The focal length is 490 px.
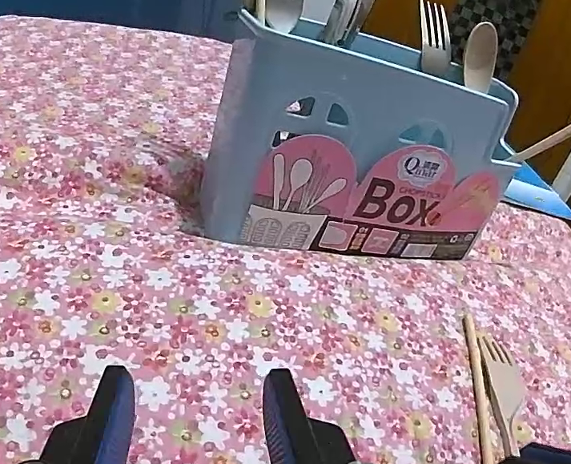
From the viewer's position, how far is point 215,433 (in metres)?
0.17

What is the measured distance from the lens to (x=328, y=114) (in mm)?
231

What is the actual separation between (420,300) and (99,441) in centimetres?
21.7

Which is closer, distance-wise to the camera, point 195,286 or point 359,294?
point 195,286

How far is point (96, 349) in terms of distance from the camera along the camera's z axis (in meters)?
0.18

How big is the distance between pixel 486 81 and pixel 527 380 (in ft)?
0.62

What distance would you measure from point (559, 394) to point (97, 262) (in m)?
0.27

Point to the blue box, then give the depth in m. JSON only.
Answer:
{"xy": [359, 140], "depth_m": 0.241}

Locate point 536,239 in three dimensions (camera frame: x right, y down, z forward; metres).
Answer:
(0.233, 0.004, 0.413)

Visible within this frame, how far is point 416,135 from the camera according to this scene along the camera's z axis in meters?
0.24

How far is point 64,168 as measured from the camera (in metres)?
0.26

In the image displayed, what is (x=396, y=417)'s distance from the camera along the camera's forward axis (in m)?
0.20

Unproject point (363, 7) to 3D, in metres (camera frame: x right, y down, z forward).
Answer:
(0.048, -0.127, 0.260)

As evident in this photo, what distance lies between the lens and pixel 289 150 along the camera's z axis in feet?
0.78

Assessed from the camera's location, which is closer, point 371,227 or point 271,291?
point 271,291

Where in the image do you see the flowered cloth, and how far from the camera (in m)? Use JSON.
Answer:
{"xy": [15, 284], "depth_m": 0.189}

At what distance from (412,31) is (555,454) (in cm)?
140.6

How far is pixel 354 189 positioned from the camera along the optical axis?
0.846 ft

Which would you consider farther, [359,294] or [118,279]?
[359,294]
